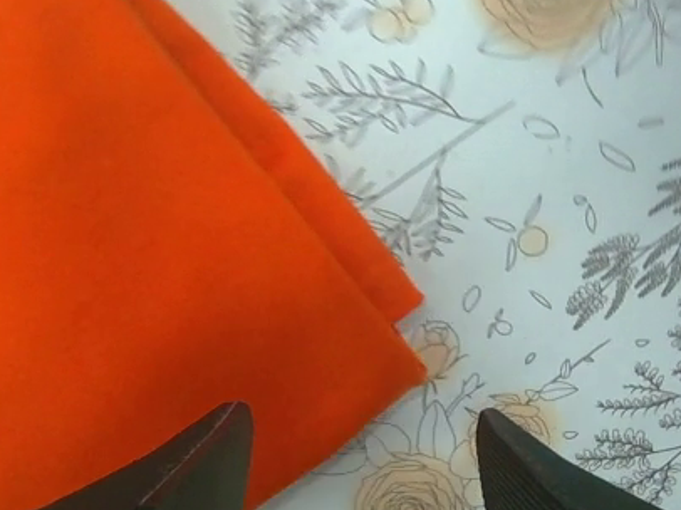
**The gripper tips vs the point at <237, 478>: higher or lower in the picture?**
higher

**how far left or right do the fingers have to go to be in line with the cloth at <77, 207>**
left 7.5 cm

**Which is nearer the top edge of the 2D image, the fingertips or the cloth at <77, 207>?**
the cloth at <77, 207>

